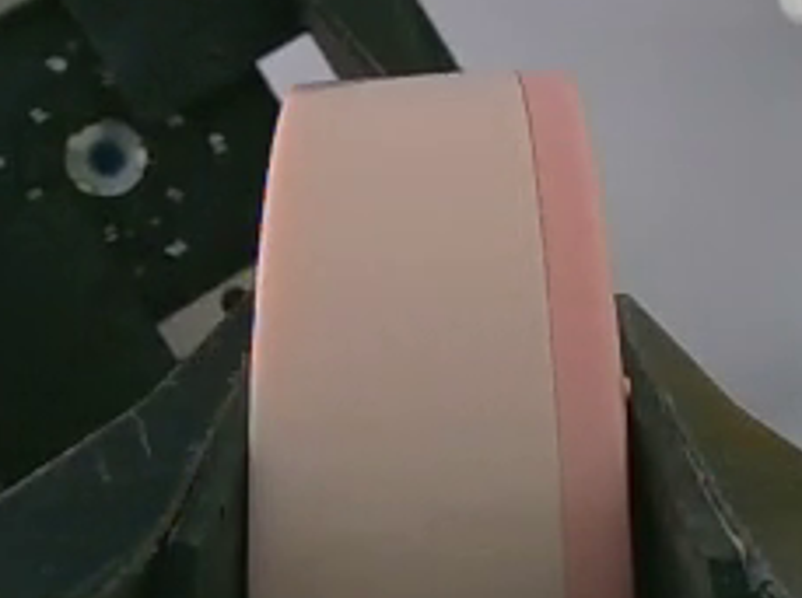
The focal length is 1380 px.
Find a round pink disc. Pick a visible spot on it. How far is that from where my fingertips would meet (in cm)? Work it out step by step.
Where the fingertips would meet: at (452, 327), depth ≈ 14.9 cm
Round pink disc: at (432, 494), depth ≈ 10.1 cm
Ahead = object depth − fingertip depth = 10.1 − 14.9 = -4.8 cm
Right of the fingertips ≈ -0.1 cm
Down from the fingertips ≈ 0.7 cm
Total distance = √(ahead² + right² + down²) = √((-4.8)² + (-0.1)² + 0.7²) = 4.9 cm
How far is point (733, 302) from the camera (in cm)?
81.2
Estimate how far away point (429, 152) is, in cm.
12.1
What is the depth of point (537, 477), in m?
0.10
